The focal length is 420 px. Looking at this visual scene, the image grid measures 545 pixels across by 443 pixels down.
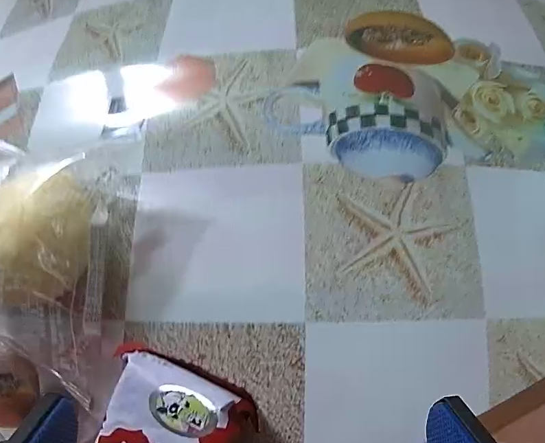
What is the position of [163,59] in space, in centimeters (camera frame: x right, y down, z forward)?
(-5.3, -8.2, 19.6)

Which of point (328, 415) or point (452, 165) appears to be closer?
point (328, 415)

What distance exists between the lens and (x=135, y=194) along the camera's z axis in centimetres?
16.8

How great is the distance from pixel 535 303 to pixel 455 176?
5.9 centimetres

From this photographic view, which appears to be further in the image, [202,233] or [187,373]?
[202,233]

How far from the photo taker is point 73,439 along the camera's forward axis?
3.73 inches

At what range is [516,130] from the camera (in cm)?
16.5

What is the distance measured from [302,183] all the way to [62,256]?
0.093 meters

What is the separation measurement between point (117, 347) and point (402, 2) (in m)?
0.216

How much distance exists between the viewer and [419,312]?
0.462ft

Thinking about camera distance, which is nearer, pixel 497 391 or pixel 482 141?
pixel 497 391

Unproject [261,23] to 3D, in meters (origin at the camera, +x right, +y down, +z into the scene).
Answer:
(-0.004, -0.101, 0.199)

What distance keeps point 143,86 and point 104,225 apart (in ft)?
0.255

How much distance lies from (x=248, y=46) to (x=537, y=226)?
0.153 m

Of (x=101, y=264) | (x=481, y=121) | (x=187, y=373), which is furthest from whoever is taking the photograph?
(x=481, y=121)

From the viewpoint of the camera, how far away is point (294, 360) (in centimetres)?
13.9

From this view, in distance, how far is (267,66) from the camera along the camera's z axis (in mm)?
187

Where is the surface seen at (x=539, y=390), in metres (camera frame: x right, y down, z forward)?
(0.101, 0.059, 0.125)

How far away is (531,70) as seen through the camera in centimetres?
17.7

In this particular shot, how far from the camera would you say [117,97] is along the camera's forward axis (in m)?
0.189

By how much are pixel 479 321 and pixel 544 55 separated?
15.1 cm

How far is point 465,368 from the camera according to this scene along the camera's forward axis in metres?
0.132

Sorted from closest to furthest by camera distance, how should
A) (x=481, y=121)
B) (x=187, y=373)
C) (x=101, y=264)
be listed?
(x=187, y=373)
(x=101, y=264)
(x=481, y=121)
